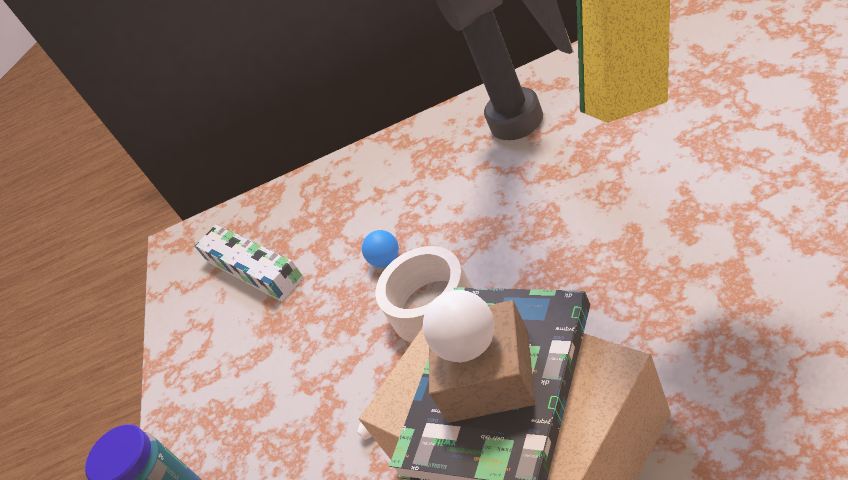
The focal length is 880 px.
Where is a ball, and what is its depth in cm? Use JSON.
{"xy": [458, 326], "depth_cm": 66.8}
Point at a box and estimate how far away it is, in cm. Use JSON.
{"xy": [250, 262], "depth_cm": 110.0}
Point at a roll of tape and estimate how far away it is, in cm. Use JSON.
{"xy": [412, 279], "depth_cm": 100.0}
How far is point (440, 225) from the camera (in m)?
1.070
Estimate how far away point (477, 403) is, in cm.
70.9
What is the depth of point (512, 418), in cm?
71.0
